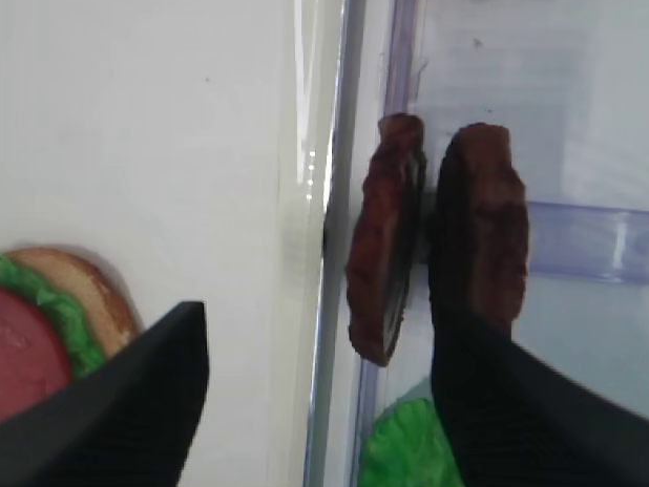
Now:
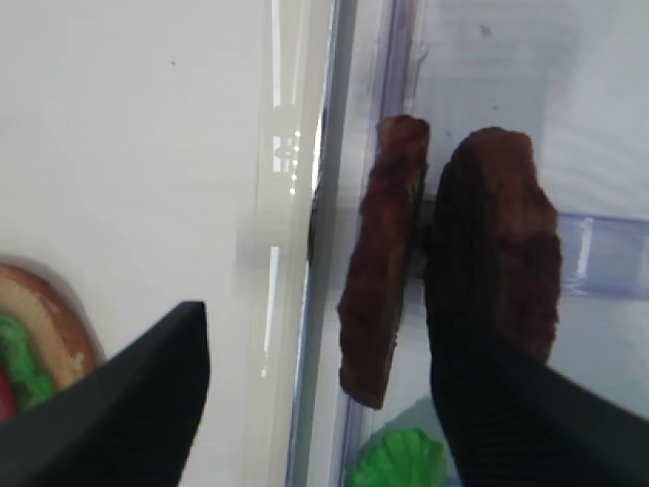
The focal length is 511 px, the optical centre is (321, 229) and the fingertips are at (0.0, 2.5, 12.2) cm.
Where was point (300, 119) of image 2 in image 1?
[316, 126]
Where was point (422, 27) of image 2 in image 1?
[421, 43]
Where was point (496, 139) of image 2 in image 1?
[478, 131]
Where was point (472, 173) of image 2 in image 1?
[460, 161]
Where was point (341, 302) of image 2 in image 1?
[347, 264]
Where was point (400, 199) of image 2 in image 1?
[394, 178]
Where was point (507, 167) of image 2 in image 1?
[485, 152]
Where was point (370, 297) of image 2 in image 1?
[370, 257]
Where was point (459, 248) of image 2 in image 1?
[451, 226]
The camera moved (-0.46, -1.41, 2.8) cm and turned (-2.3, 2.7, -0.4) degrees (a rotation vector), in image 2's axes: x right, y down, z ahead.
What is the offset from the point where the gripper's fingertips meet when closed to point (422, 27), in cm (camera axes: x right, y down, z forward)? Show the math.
Match in image 1: (421, 43)
Lens distortion: small
Corrected for the turn = (421, 43) rotated by (2.3, -2.7, 0.4) degrees = (399, 22)
Disparity in x = 399 − 422 = -23 px
Pixels from centre = 399 − 321 = 78 px
Depth = (focal length × move right − pixels from centre × move ahead) ÷ disparity = (511 × (-0.46) − 78 × 2.8) ÷ (-23) = (-235.06 − 218.4) ÷ (-23) = -453.46 ÷ (-23) = 19.7 cm
Right of the camera = (x − centre x) × depth ÷ focal length = (422 − 321) × 19.7 ÷ 511 = 3.9 cm
Down from the camera = (y − centre y) × depth ÷ focal length = (27 − 229) × 19.7 ÷ 511 = -7.8 cm
From the fingertips = (right, down, depth) − fingertips = (3.9, -7.8, 19.7) − (0.0, 2.5, 12.2) = (3.9, -10.3, 7.5) cm
If I closed now, would that point be between the fingertips? no
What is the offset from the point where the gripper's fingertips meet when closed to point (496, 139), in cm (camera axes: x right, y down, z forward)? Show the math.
Match in image 1: (478, 131)
Lens distortion: small
Corrected for the turn = (478, 131) rotated by (2.3, -2.7, 0.4) degrees = (454, 112)
Disparity in x = 454 − 496 = -42 px
Pixels from centre = 454 − 321 = 133 px
Depth = (focal length × move right − pixels from centre × move ahead) ÷ disparity = (511 × (-0.46) − 133 × 2.8) ÷ (-42) = (-235.06 − 372.4) ÷ (-42) = -607.46 ÷ (-42) = 14.5 cm
Right of the camera = (x − centre x) × depth ÷ focal length = (496 − 321) × 14.5 ÷ 511 = 5.0 cm
Down from the camera = (y − centre y) × depth ÷ focal length = (139 − 229) × 14.5 ÷ 511 = -2.6 cm
From the fingertips = (right, down, depth) − fingertips = (5.0, -2.6, 14.5) − (0.0, 2.5, 12.2) = (5.0, -5.1, 2.3) cm
If I closed now, would that point be between the fingertips? no
